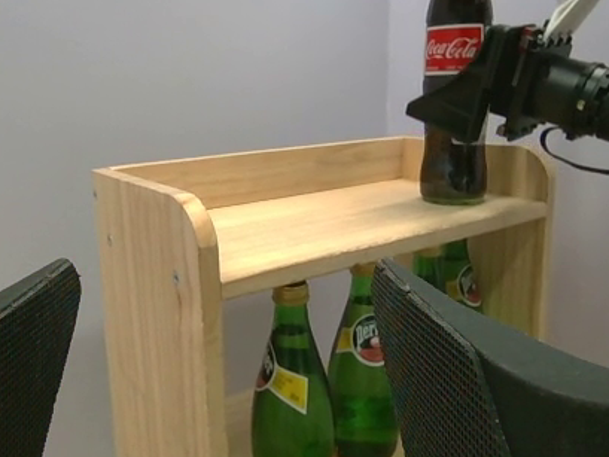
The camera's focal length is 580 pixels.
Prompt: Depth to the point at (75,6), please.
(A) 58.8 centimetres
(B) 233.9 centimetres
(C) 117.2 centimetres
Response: (A)

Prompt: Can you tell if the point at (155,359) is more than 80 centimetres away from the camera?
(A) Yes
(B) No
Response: (B)

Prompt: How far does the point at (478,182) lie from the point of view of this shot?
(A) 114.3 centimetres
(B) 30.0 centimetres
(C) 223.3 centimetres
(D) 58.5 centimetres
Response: (D)

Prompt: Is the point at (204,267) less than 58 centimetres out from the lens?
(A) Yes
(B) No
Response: (A)

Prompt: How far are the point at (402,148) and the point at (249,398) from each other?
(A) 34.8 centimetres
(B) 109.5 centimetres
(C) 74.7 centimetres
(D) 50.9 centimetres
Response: (A)

